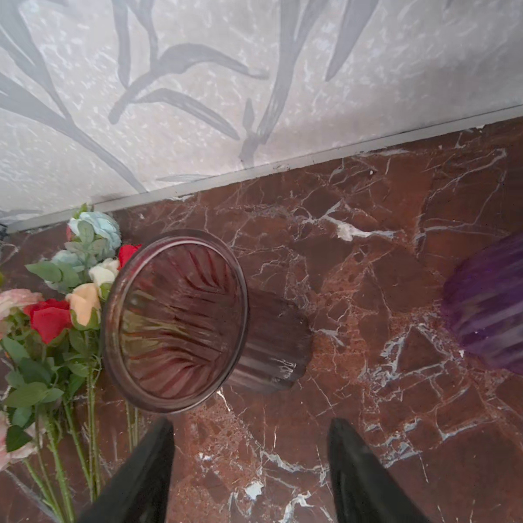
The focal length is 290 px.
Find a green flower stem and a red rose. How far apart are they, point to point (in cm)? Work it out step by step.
Green flower stem: pixel (67, 407), depth ≈ 42.7 cm
Red rose: pixel (50, 318), depth ≈ 39.5 cm
Offset in the image plane ≈ 12.6 cm
Depth offset = 42.7 − 39.5 = 3.2 cm
Straight-line distance = √(offset in the image plane² + depth offset²) = √(12.6² + 3.2²) = 13.0 cm
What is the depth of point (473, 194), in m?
0.33
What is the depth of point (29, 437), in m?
0.36
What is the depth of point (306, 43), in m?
0.30
